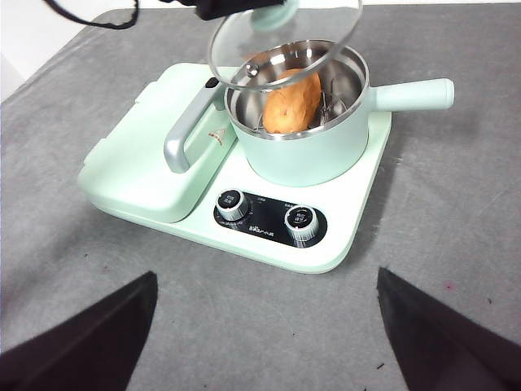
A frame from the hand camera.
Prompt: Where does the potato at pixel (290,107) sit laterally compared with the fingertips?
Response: 1.0 inches right

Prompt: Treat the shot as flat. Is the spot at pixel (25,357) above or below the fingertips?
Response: below

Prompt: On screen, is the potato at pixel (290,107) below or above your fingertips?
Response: above

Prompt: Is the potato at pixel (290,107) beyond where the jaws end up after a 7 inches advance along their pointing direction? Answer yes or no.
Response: yes

